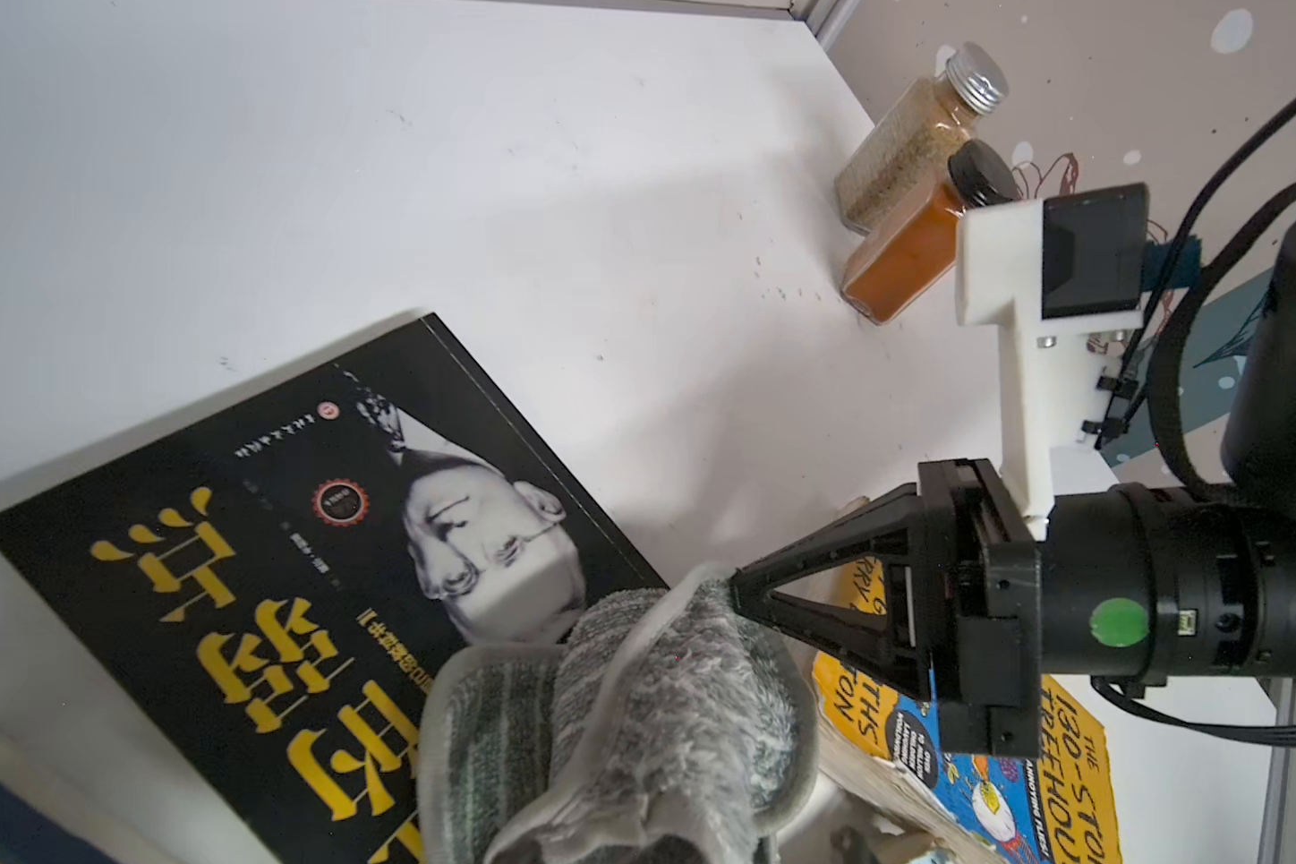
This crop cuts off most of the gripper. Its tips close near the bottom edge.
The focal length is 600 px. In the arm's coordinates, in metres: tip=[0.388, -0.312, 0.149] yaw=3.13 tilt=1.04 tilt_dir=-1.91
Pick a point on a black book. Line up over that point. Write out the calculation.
Black book: at (275, 585)
Spot straight below the gripper: (587, 858)
Error right in the image ≈ -0.080 m
Error up in the image ≈ 0.070 m
Image right, in the arm's axes = (cos(yaw), sin(yaw)) = (cos(3.13), sin(3.13)) = (-1.000, 0.012)
Image up, in the arm's axes = (-sin(yaw), cos(yaw)) = (-0.012, -1.000)
Move = error right × image right + error up × image up = -0.080 × (-1.000, 0.012) + 0.070 × (-0.012, -1.000) = (0.079, -0.071) m
Target = tip + move = (0.388, -0.312) + (0.079, -0.071) = (0.467, -0.383) m
Length of the move = √(0.079² + (-0.071)²) = 0.106 m
Lined up before moving (within 0.02 m)? 0.106 ≥ 0.02, so no
